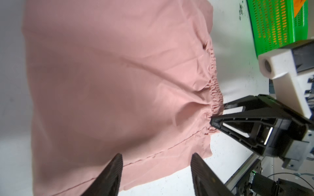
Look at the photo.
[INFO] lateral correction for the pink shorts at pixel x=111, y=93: left
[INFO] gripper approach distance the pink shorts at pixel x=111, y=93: 7 centimeters
